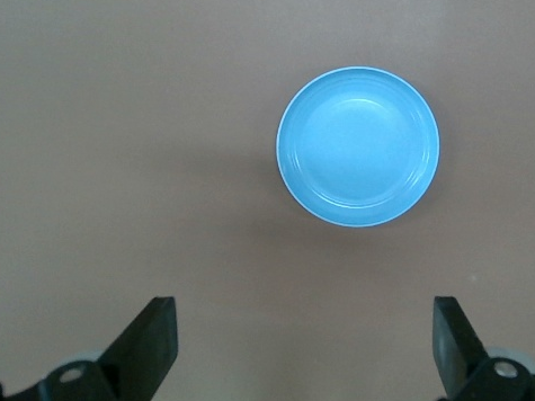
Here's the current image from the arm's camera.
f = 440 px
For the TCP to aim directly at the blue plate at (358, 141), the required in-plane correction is 0.04 m to the right and 0.03 m up.
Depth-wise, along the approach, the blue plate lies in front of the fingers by 0.38 m.
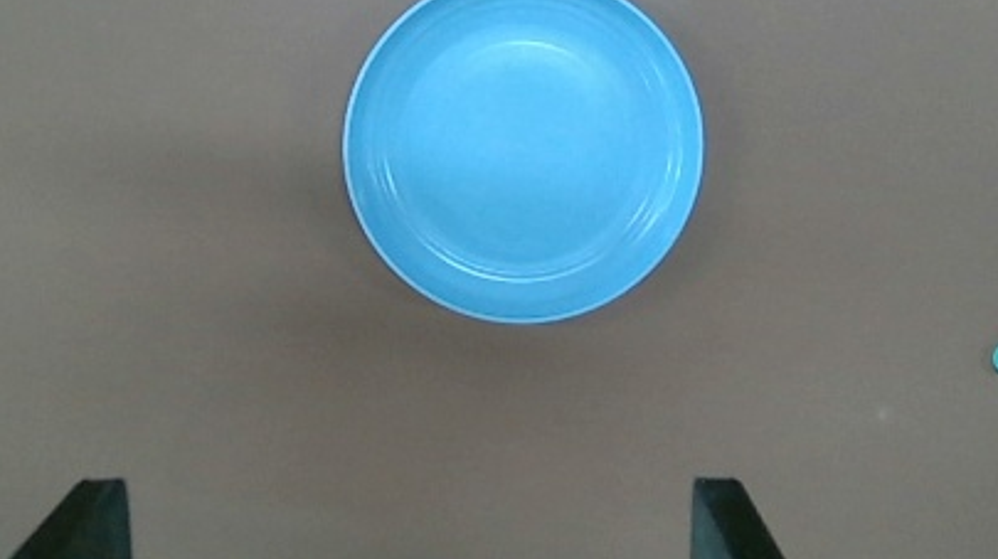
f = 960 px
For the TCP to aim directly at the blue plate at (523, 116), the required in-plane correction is 0.04 m to the right and 0.04 m up.
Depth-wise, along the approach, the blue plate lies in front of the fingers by 0.38 m.
